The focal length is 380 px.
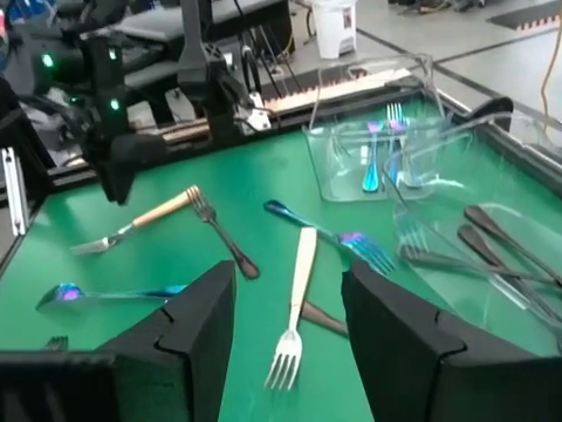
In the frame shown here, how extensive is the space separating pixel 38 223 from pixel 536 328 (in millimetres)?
691

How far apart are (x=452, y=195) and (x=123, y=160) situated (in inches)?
15.96

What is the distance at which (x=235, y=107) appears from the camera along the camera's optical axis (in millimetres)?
669

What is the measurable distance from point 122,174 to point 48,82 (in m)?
0.13

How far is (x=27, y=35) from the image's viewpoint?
1.247 ft

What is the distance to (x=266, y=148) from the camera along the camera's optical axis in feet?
2.21

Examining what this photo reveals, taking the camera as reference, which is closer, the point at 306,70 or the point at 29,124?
the point at 29,124

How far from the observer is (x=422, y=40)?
3490mm

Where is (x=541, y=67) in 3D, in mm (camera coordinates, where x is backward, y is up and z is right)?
(-2644, 957, 1731)

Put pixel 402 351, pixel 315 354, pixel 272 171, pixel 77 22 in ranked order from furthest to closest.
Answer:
pixel 272 171 → pixel 77 22 → pixel 315 354 → pixel 402 351

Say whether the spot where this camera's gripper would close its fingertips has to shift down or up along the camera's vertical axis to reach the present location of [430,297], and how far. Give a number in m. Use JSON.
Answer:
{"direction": "down", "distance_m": 0.064}

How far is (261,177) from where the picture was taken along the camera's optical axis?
23.65 inches

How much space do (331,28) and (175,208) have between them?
11.060 feet

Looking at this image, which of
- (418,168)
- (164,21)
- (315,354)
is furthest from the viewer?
(164,21)

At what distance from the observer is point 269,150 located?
667mm

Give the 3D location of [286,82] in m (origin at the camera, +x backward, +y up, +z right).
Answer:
(-3.246, 1.092, 0.040)

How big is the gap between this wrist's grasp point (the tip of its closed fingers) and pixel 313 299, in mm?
296

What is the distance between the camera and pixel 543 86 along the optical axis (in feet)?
7.87

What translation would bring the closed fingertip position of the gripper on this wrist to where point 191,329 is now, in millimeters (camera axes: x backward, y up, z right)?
(45, -2, -18)

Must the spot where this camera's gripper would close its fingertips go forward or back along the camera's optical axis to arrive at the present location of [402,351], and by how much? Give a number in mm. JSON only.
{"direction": "back", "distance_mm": 38}

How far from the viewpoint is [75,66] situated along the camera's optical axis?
0.40 metres

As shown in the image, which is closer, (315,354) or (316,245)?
(315,354)

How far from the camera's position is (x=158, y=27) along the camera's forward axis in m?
1.09

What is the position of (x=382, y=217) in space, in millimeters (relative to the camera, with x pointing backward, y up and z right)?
(-478, -8, 124)

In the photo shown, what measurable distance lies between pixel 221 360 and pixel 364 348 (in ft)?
0.11

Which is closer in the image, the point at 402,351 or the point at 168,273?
the point at 402,351

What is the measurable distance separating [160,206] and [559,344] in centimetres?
48.6
